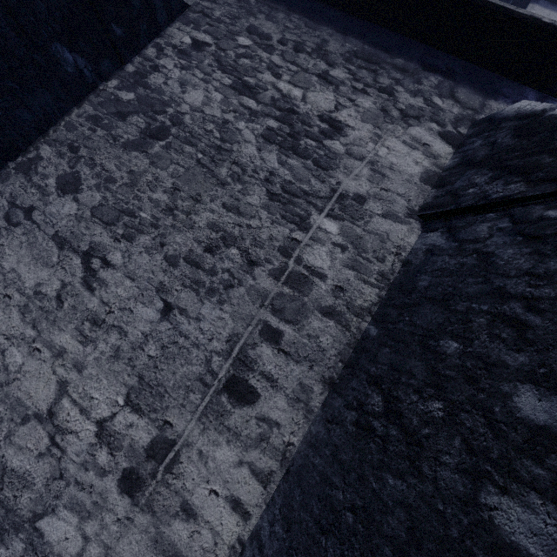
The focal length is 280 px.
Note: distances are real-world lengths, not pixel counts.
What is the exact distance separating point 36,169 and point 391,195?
3499 millimetres

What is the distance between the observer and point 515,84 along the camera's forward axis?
10.00 ft

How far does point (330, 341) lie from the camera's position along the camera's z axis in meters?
2.25

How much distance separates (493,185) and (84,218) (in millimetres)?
3485

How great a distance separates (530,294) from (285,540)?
6.55 ft

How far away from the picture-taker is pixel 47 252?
2.51 meters

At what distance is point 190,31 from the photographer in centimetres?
334

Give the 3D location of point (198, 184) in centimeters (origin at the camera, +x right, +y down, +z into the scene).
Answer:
(-77, -92, 271)

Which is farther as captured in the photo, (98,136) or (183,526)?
(98,136)

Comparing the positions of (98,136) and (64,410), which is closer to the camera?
(64,410)

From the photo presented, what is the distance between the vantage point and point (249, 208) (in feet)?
8.60

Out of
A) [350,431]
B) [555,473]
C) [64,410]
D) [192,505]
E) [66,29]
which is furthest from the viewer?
[66,29]

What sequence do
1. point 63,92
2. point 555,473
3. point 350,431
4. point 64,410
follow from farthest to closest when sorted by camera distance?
1. point 63,92
2. point 64,410
3. point 350,431
4. point 555,473

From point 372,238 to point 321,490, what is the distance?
1.94 m

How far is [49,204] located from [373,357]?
126 inches

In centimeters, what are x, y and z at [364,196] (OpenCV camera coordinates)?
(82, -78, 265)

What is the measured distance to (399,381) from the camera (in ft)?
5.74

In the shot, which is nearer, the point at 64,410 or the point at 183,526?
the point at 183,526

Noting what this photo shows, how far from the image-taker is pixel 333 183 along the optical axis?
2.70m

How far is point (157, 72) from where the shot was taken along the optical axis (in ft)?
10.3

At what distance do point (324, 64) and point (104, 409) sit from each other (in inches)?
158

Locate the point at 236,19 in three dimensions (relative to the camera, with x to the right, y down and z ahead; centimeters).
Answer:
(-51, -315, 339)

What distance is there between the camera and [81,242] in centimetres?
253
